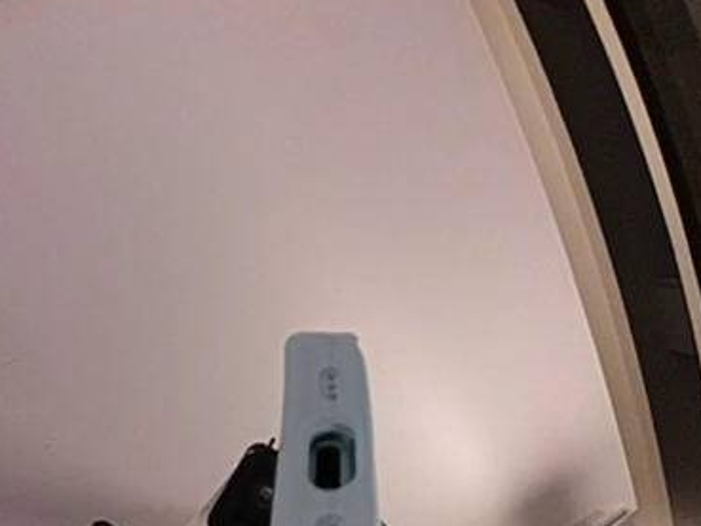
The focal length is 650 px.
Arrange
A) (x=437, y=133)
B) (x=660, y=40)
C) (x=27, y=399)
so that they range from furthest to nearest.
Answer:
(x=660, y=40), (x=437, y=133), (x=27, y=399)

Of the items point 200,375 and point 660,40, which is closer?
point 200,375

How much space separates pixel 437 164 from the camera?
843mm

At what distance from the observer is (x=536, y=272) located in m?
0.891

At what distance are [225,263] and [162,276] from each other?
0.247 feet

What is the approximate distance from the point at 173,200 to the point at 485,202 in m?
0.409

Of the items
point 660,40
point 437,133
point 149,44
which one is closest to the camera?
point 149,44

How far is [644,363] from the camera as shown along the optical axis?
2.742 meters

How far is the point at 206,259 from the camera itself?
29.28 inches

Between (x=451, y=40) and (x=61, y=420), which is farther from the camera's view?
(x=451, y=40)

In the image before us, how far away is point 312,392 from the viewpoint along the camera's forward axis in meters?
0.096

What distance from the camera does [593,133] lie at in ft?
8.456

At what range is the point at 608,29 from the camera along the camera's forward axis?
194.1cm

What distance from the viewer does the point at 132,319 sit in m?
0.714

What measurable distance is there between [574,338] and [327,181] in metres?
0.431

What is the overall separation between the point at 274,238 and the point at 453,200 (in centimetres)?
24.5

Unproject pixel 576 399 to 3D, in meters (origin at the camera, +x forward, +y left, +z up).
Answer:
(0.913, -0.339, -0.199)

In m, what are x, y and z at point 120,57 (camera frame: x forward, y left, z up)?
(0.714, 0.269, 0.248)

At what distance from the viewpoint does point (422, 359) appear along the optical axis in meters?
0.831

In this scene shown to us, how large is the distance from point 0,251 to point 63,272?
7.9 cm

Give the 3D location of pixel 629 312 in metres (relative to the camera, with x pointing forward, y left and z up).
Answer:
(2.731, -1.257, -0.206)

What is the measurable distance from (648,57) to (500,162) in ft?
5.767

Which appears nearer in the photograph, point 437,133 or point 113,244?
point 113,244
